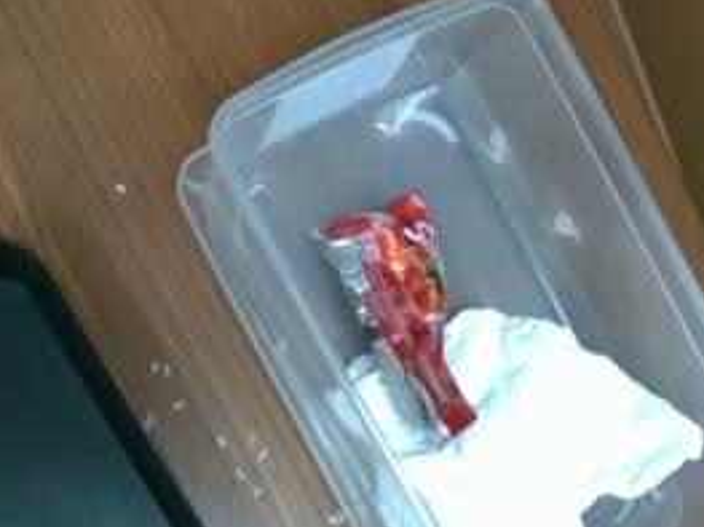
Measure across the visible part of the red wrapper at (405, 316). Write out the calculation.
Actual size ~ 12.1 cm
Edge pixels: (371, 212), (441, 423)
Size in the image = sqrt((441 - 371)**2 + (423 - 212)**2) = 222 px
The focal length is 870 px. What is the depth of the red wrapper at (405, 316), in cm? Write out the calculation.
Depth = focal length * actual size / size in the image = 870 * 12.1 / 222 = 47.4 cm
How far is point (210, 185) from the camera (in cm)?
45.6
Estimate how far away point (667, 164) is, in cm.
57.6
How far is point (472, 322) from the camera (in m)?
0.477
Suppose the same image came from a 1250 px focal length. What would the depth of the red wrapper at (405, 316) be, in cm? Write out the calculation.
Depth = focal length * actual size / size in the image = 1250 * 12.1 / 222 = 68.1 cm
